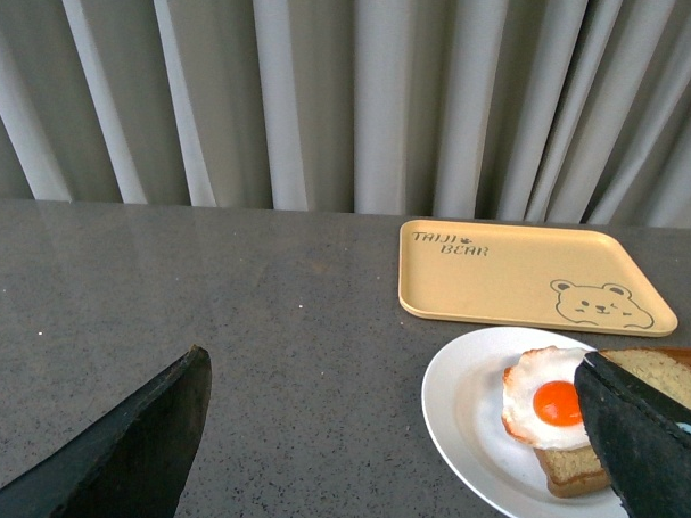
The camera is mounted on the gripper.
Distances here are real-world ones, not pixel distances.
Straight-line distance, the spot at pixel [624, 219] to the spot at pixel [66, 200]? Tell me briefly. About 92.6cm.
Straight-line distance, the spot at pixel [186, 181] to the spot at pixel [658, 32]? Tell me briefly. About 68.1cm.
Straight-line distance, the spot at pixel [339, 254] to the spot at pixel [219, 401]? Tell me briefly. About 28.2cm.
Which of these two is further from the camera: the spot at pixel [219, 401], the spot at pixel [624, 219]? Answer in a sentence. The spot at pixel [624, 219] is further away.
